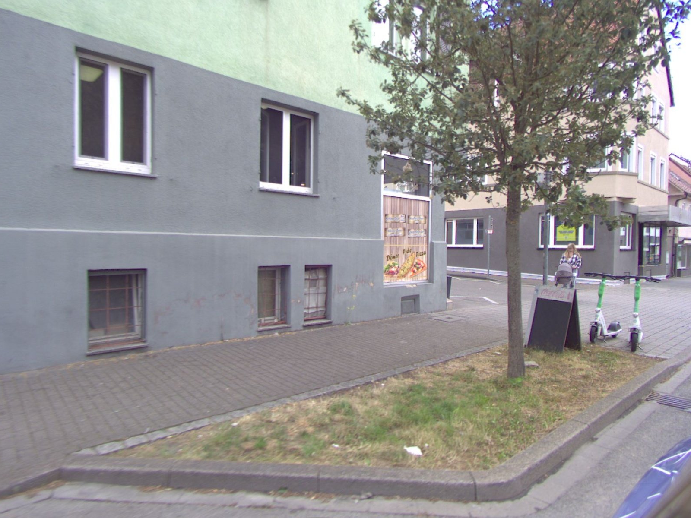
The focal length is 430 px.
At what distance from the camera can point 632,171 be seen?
19.5 metres

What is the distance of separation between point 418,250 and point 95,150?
6.78m

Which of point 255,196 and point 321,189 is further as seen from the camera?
point 321,189

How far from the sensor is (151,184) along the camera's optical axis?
225 inches

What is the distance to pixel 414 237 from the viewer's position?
9.82m

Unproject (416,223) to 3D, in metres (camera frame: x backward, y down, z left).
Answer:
(-9.86, -0.78, -1.61)

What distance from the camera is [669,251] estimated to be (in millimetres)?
25529

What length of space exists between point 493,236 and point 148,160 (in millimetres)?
20518

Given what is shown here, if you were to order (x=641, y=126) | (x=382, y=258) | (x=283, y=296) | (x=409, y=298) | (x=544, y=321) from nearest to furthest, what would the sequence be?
(x=641, y=126) → (x=544, y=321) → (x=283, y=296) → (x=382, y=258) → (x=409, y=298)

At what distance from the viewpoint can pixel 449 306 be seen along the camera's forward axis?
34.9 ft

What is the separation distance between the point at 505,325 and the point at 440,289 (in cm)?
217

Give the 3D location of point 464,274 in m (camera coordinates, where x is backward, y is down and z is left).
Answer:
(-22.38, 0.75, -6.10)

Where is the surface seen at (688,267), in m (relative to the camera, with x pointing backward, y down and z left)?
(-29.17, 0.56, -22.18)

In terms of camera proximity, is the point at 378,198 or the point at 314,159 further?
the point at 378,198

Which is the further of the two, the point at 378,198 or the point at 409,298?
the point at 409,298

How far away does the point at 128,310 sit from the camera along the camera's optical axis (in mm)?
5821

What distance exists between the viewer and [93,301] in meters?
5.56

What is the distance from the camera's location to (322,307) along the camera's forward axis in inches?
314

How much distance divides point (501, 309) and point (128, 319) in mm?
8381

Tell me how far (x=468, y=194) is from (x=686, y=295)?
15089 millimetres

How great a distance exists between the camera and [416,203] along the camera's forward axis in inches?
388

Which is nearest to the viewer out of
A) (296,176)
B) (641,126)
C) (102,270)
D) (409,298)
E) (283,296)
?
(641,126)

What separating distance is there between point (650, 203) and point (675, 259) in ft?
30.8
